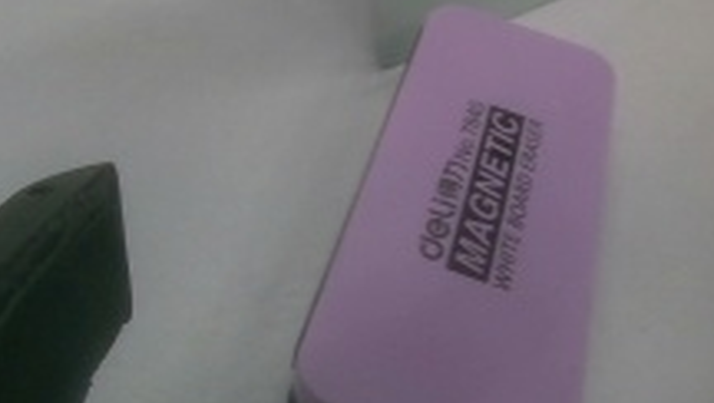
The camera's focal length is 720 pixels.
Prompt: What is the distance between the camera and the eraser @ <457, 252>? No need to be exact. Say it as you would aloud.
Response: One hundred forty-five millimetres.

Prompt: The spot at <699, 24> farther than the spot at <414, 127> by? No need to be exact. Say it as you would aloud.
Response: Eighty-one millimetres.

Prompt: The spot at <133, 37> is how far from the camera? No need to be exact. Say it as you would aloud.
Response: Two hundred millimetres.

